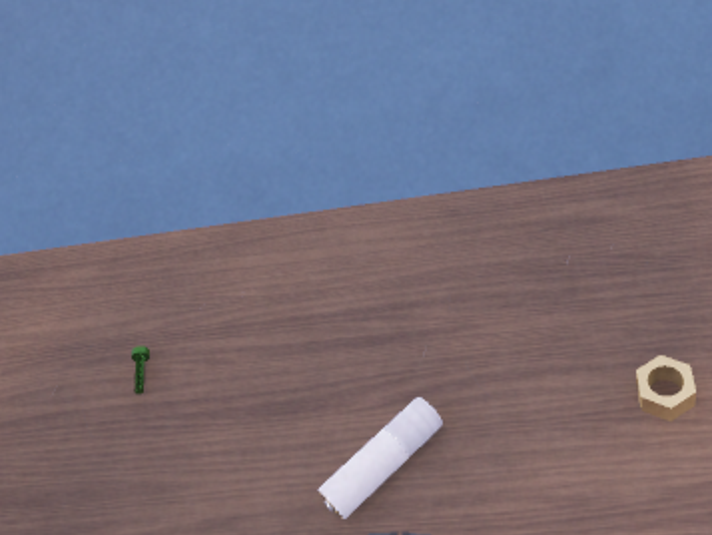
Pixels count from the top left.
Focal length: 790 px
Which is further off, the battery near x=379, y=458 or the bolt near x=140, y=366?
Answer: The bolt
Which object, point x=182, y=186 or the nut near x=669, y=374, has more distance to the camera?
Answer: Point x=182, y=186
How much distance separates the camera from point x=148, y=478?
Answer: 327 mm
Let me know the depth of point x=324, y=446.
Answer: 312 mm
farther from camera: point x=435, y=86 than point x=220, y=484?
Answer: Yes
How much distance separates the camera from point x=118, y=70?
Answer: 1870 mm
